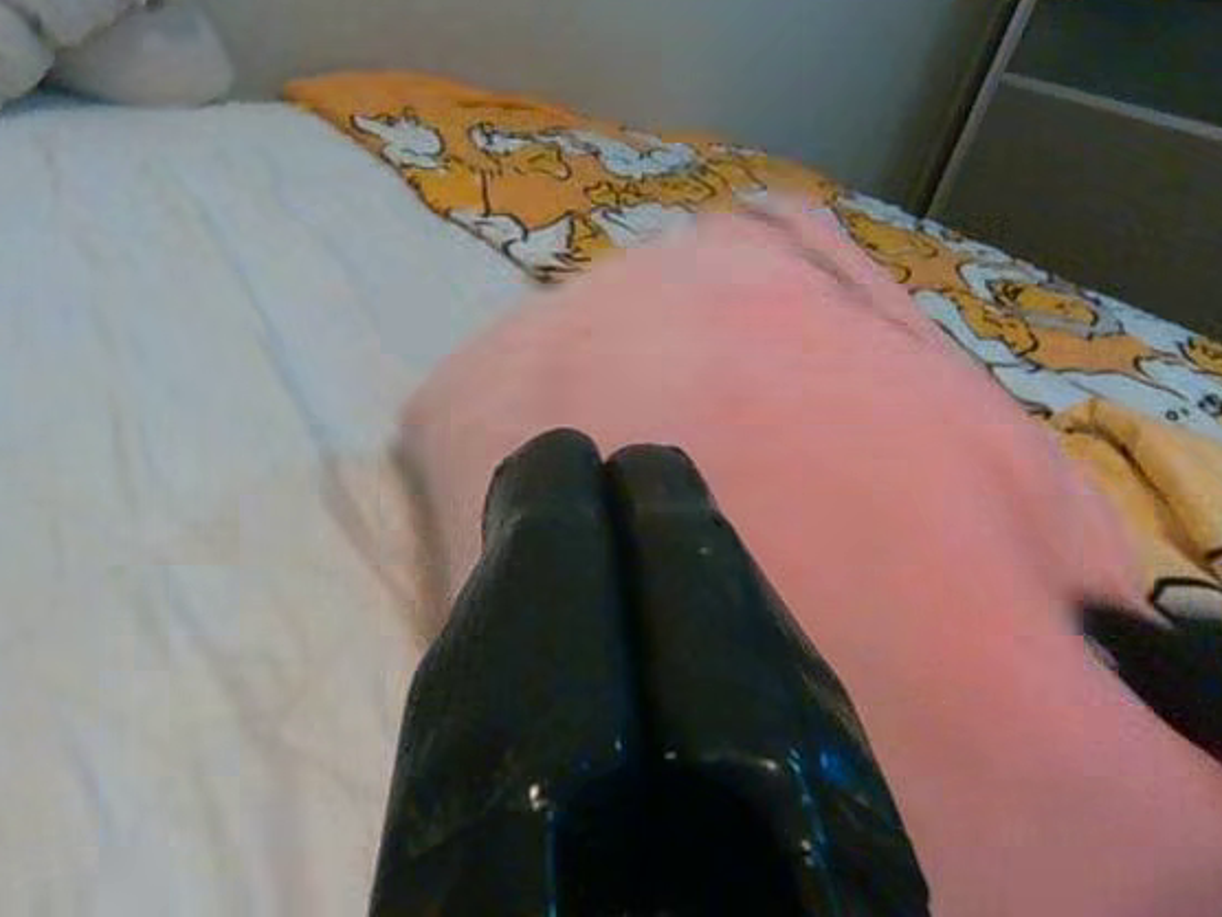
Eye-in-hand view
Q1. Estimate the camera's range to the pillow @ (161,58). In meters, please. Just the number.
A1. 0.966

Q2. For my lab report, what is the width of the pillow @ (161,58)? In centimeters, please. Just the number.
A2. 9.7

